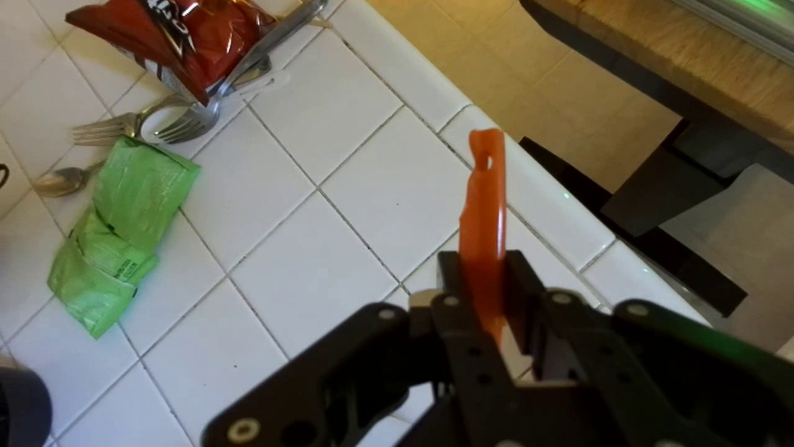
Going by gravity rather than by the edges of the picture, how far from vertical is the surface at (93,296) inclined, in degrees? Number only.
76

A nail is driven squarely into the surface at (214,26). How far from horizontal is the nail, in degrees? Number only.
67

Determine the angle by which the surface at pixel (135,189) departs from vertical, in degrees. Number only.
73

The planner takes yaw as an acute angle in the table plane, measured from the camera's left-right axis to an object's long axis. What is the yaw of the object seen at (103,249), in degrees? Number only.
36

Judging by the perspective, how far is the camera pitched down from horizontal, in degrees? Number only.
72

